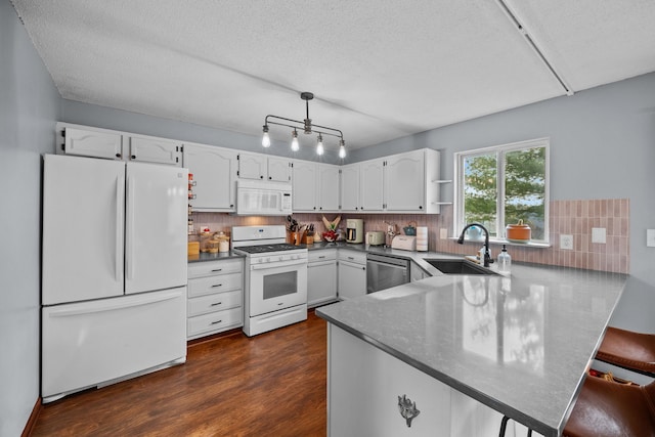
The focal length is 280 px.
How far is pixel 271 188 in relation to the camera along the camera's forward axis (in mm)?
3742

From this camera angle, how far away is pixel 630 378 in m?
2.18

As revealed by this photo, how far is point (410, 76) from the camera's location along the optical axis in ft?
7.29

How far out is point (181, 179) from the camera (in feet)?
8.32

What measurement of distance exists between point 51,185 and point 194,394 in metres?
1.83

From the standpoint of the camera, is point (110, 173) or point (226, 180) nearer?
point (110, 173)

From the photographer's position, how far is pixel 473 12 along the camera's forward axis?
1516 millimetres

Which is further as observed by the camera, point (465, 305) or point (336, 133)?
point (336, 133)

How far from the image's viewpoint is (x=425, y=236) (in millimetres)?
3486

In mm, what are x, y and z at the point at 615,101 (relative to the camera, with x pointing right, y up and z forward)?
(2330, 944, 2256)

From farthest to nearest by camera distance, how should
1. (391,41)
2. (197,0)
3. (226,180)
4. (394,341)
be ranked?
(226,180)
(391,41)
(197,0)
(394,341)

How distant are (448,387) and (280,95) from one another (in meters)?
2.52

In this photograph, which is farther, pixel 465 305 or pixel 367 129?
pixel 367 129

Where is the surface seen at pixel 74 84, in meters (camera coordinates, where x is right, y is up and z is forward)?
(-2.20, 1.17, 2.42)

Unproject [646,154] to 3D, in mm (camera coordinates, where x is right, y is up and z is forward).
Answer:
(2427, 491, 2123)

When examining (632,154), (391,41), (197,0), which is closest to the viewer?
(197,0)

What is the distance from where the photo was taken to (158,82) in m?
2.37

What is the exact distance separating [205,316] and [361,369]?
2.34 meters

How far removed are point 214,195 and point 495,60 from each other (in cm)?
300

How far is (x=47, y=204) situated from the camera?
1973mm

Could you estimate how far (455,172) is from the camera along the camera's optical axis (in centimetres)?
337

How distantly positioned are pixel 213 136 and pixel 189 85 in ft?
3.93

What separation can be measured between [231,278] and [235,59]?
218cm
